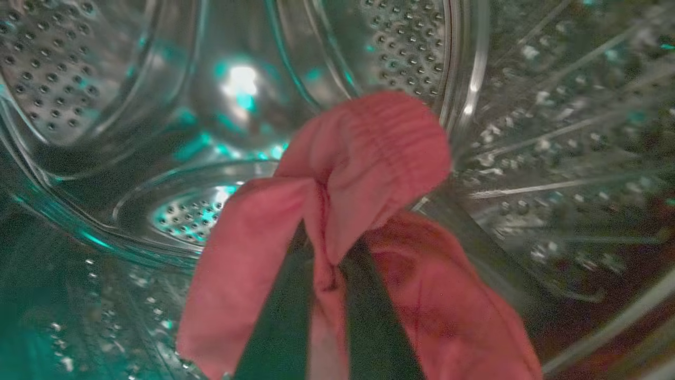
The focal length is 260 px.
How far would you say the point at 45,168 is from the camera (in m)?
0.213

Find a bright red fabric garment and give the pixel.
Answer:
[369,153]
